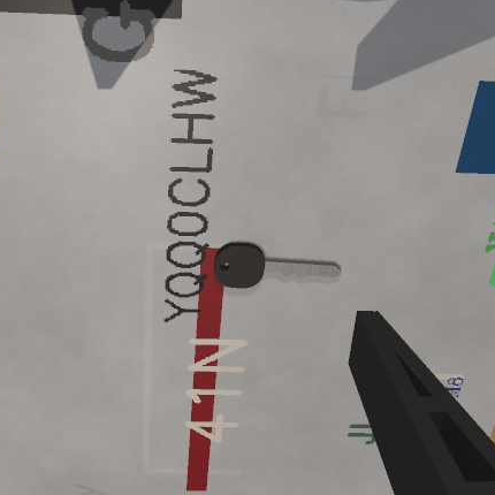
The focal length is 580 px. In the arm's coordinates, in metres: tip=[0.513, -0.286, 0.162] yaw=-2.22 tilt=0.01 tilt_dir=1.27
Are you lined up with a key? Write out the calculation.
Key: pixel (256, 265)
Where the gripper would land: (174, 143)
Gap right in the picture ≈ 0.033 m
Gap up in the picture ≈ -0.052 m
Picture right, in the arm's axes = (cos(yaw), sin(yaw)) = (cos(-2.22), sin(-2.22)) = (-0.605, -0.797)
Picture up, in the arm's axes = (-sin(yaw), cos(yaw)) = (0.797, -0.605)
Move = gap right × picture right + gap up × picture up = 0.033 × (-0.605, -0.797) + (-0.052) × (0.797, -0.605) = (-0.061, 0.005) m
New position = tip + move = (0.513, -0.286) + (-0.061, 0.005) = (0.452, -0.281) m
Distance to move = √((-0.061)² + 0.005²) = 0.061 m
Lined up (within 0.02 m)? 0.061 ≥ 0.02, so no
